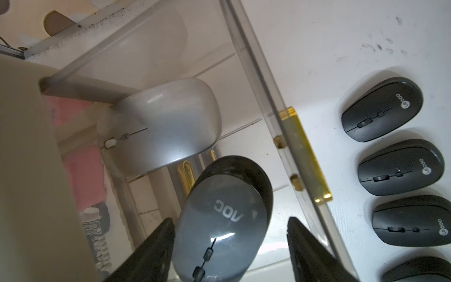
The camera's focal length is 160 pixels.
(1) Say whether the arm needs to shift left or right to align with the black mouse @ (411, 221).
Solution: right
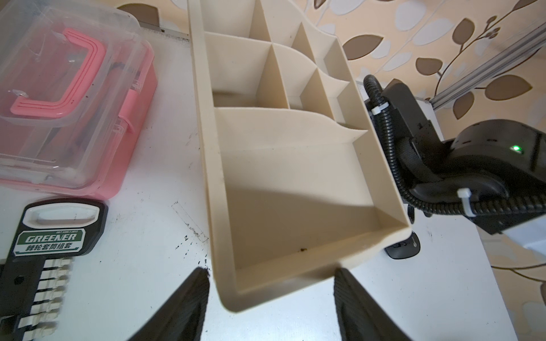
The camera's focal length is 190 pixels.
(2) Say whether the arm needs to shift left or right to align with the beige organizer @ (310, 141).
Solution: right
